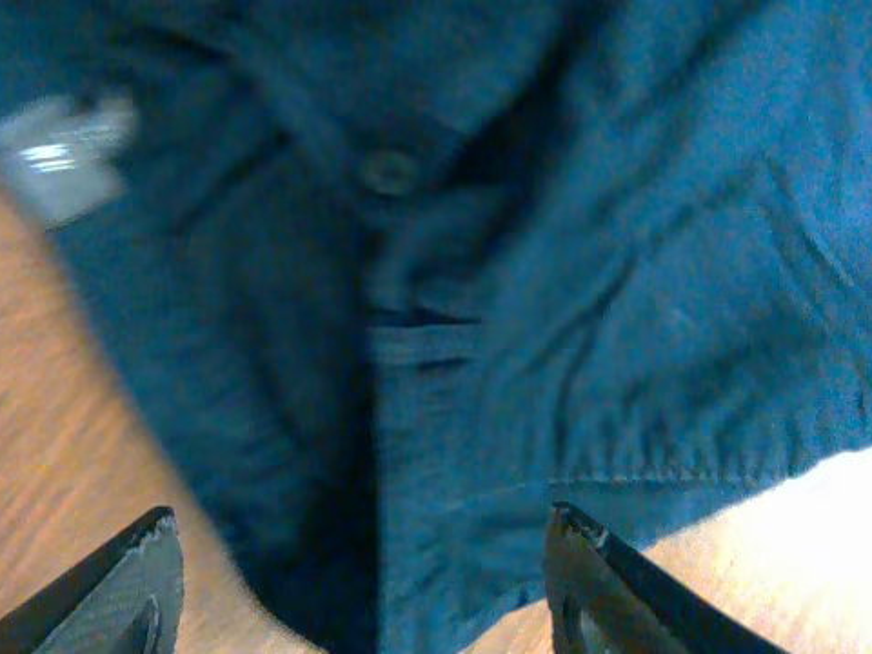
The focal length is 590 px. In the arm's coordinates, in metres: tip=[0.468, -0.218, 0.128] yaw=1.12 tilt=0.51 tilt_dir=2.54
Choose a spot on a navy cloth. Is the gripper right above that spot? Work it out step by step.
Navy cloth: at (513, 260)
Spot straight below the gripper: (333, 437)
Offset right in the picture ≈ 0.065 m
Offset up in the picture ≈ 0.066 m
Picture right, in the arm's axes = (cos(yaw), sin(yaw)) = (cos(1.12), sin(1.12)) = (0.436, 0.900)
Picture up, in the arm's axes = (-sin(yaw), cos(yaw)) = (-0.900, 0.436)
Move = offset right * picture right + offset up * picture up = 0.065 * (0.436, 0.900) + 0.066 * (-0.900, 0.436) = (-0.031, 0.087) m
Target = tip + move = (0.468, -0.218) + (-0.031, 0.087) = (0.437, -0.131) m
Length of the move = sqrt((-0.031)^2 + 0.087^2) = 0.092 m
Lined up (within 0.02 m)? 0.092 >= 0.02, so no
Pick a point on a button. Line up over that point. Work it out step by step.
Button: at (391, 171)
Spot straight below the gripper: (333, 437)
Offset right in the picture ≈ 0.020 m
Offset up in the picture ≈ 0.098 m
Picture right, in the arm's axes = (cos(yaw), sin(yaw)) = (cos(1.12), sin(1.12)) = (0.436, 0.900)
Picture up, in the arm's axes = (-sin(yaw), cos(yaw)) = (-0.900, 0.436)
Move = offset right * picture right + offset up * picture up = 0.020 * (0.436, 0.900) + 0.098 * (-0.900, 0.436) = (-0.079, 0.061) m
Target = tip + move = (0.468, -0.218) + (-0.079, 0.061) = (0.389, -0.157) m
Length of the move = sqrt((-0.079)^2 + 0.061^2) = 0.100 m
Lined up already (within 0.02 m)? 0.100 >= 0.02, so no
